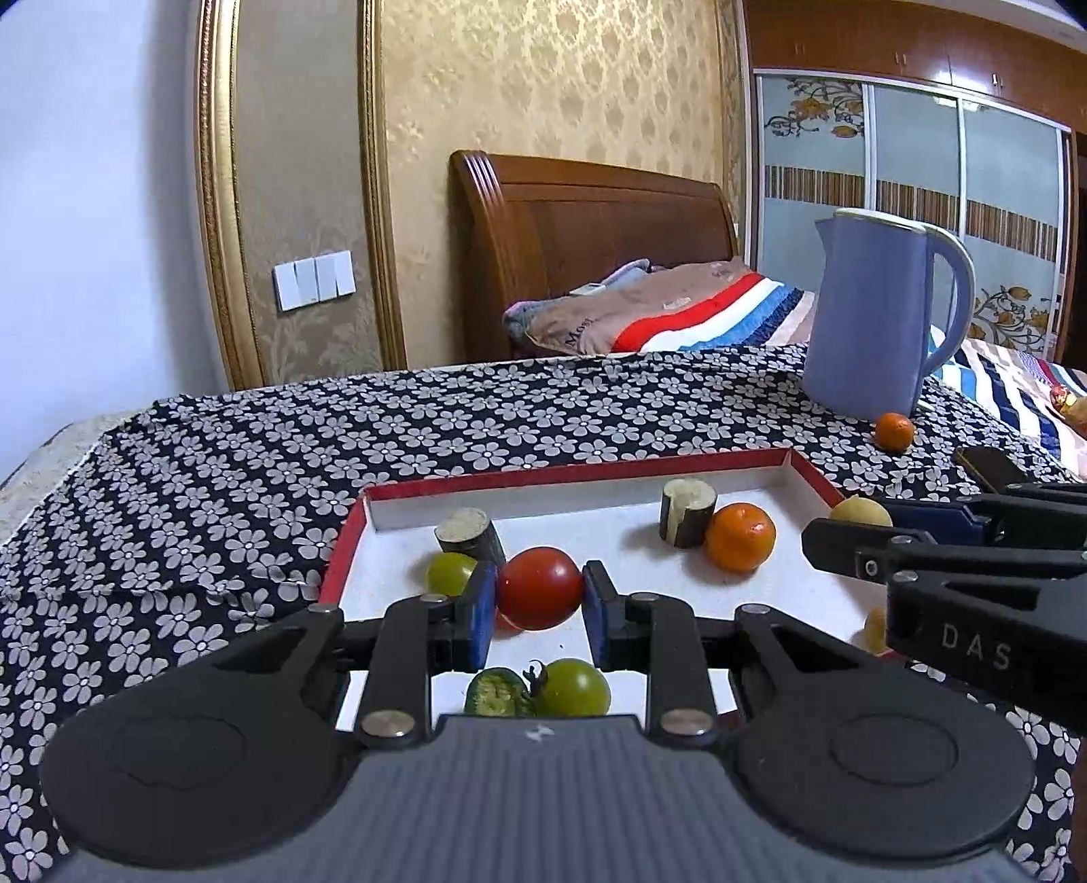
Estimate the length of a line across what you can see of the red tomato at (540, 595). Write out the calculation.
Real size ≈ 2.5 cm
Edges: (540, 547), (540, 630)
Size in the image = 630 - 547 = 83 px
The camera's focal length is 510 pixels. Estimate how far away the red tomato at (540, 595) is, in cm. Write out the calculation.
Distance = focal length · real size / size in the image = 510 · 2.5 / 83 = 15.4 cm
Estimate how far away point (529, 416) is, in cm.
50.1
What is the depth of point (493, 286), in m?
1.188
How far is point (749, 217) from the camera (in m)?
2.754
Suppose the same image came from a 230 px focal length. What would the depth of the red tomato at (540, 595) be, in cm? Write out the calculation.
Distance = focal length · real size / size in the image = 230 · 2.5 / 83 = 6.9 cm
